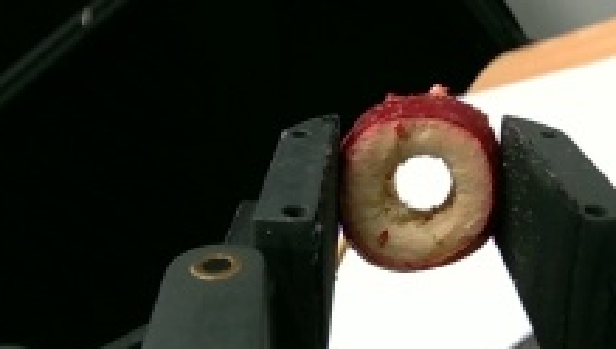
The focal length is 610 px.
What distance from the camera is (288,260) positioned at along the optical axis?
77 mm

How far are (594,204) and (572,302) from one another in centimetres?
1.3

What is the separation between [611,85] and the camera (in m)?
0.390

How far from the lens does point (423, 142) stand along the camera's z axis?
102mm

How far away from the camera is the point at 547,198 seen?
0.270ft

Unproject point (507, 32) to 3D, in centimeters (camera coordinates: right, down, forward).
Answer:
(53.7, -38.1, 157.2)

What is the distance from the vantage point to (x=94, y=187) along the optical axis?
53.16 inches

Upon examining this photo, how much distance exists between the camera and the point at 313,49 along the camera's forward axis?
60.93 inches

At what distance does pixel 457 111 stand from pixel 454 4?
5.080ft

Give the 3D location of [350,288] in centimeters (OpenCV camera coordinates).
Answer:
(3.4, 8.7, 47.4)

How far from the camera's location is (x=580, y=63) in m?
0.463

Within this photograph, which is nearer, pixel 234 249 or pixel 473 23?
pixel 234 249

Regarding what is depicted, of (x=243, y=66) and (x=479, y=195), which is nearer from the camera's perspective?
(x=479, y=195)

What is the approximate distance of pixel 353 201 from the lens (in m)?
0.105

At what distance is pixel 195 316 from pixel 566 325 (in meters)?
0.046

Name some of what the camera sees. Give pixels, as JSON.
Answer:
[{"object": "red fruit ring", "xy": [420, 181]}]

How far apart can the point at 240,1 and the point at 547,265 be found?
4.818ft

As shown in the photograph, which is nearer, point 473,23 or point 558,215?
point 558,215
